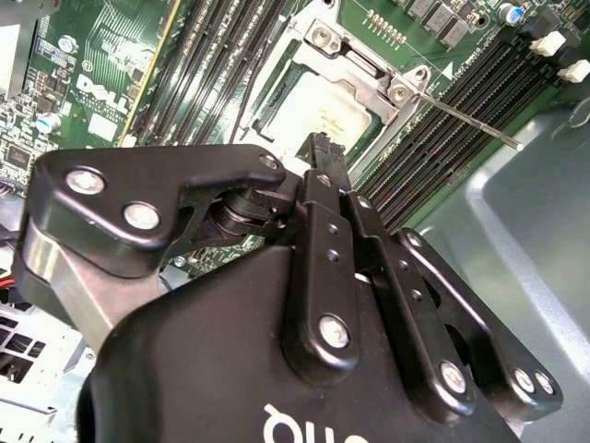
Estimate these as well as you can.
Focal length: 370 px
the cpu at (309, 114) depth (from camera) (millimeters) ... 185
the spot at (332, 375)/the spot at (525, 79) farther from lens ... spot at (525, 79)
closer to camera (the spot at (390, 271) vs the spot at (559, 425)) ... spot at (390, 271)
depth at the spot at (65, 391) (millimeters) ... 207
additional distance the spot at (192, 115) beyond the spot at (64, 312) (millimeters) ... 110
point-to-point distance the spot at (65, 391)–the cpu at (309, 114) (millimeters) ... 206
